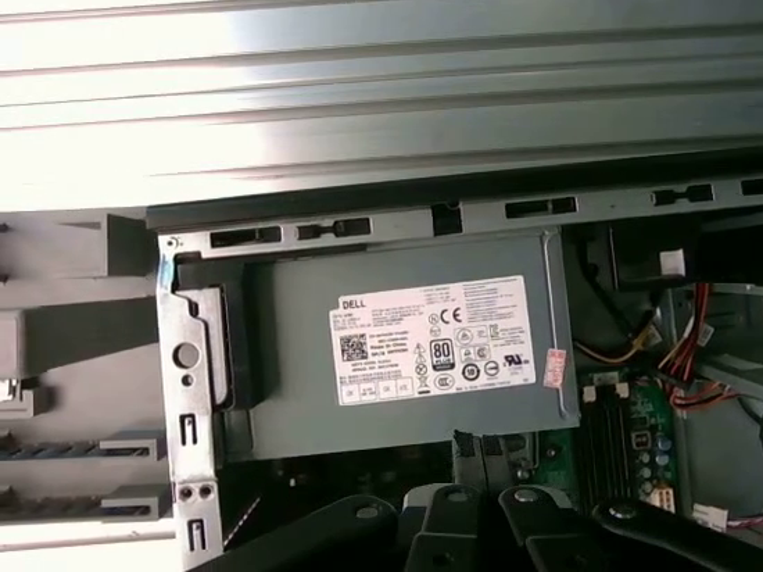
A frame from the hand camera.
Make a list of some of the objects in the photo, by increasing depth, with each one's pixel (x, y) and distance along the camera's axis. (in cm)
- grey power supply unit: [425, 342]; 21.5 cm
- green circuit board: [649, 444]; 34.6 cm

